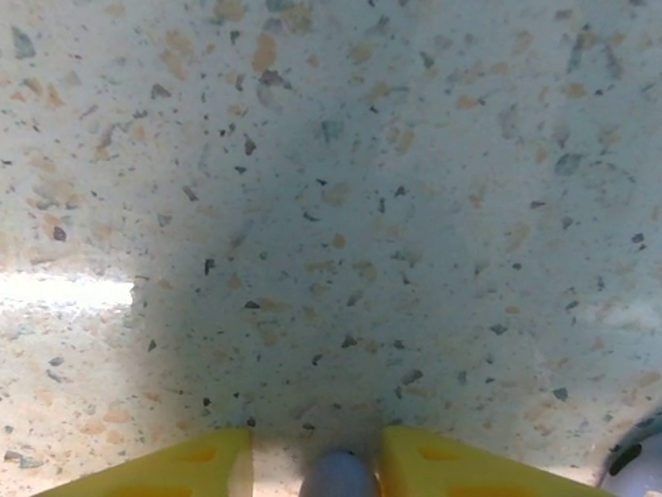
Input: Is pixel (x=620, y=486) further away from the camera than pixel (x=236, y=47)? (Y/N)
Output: Y
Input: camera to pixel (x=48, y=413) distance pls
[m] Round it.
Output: 0.09
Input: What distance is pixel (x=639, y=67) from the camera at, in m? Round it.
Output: 0.07
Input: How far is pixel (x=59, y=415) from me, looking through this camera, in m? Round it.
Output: 0.09
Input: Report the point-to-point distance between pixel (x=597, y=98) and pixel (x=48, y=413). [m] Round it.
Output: 0.10
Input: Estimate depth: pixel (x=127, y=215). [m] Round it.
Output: 0.07
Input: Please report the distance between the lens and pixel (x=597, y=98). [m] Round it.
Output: 0.07
